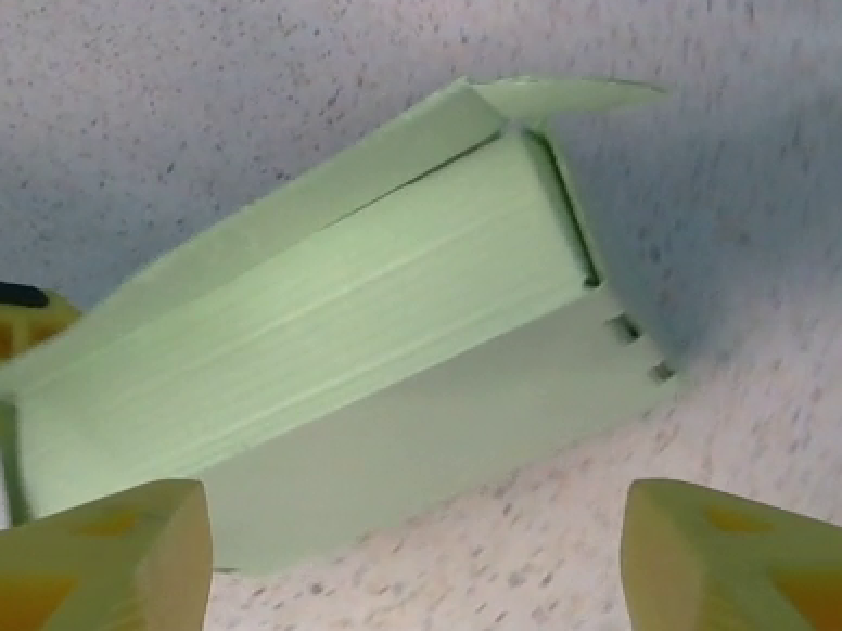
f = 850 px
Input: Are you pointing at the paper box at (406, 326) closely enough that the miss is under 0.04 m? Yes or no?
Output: yes
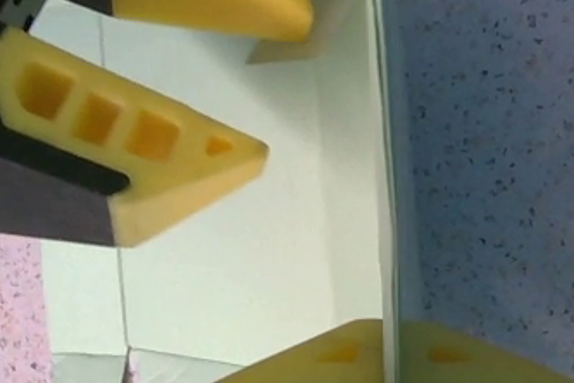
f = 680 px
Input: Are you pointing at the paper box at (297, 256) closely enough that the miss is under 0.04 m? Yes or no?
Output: no
